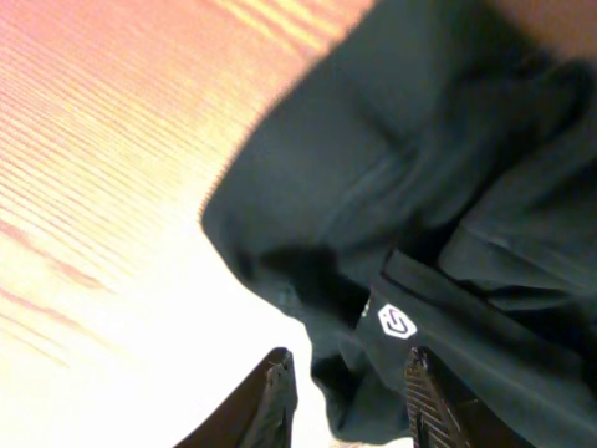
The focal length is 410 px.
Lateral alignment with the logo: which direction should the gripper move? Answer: Right
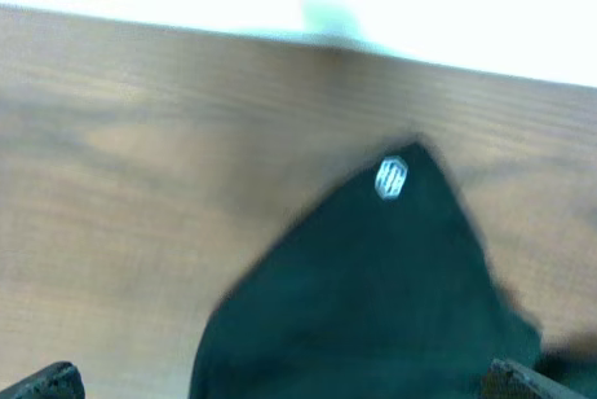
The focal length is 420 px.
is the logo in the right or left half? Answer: Right
